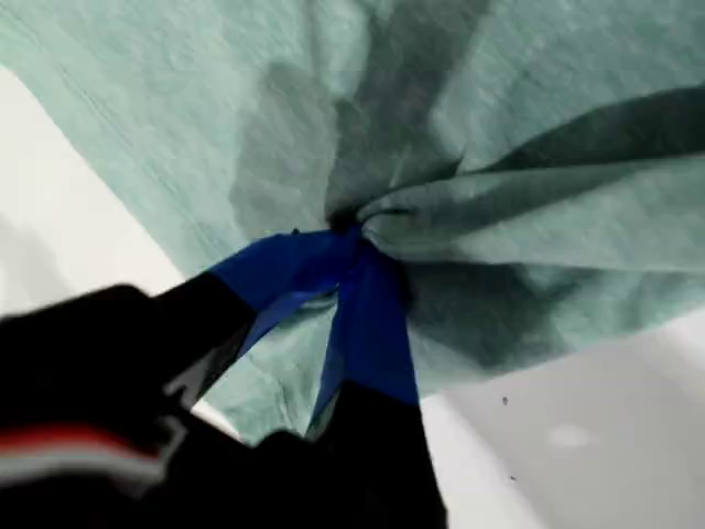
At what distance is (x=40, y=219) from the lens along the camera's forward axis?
0.239 m

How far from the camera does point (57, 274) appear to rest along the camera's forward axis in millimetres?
253

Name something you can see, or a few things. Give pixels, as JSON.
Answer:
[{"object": "cloth", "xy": [530, 100]}]
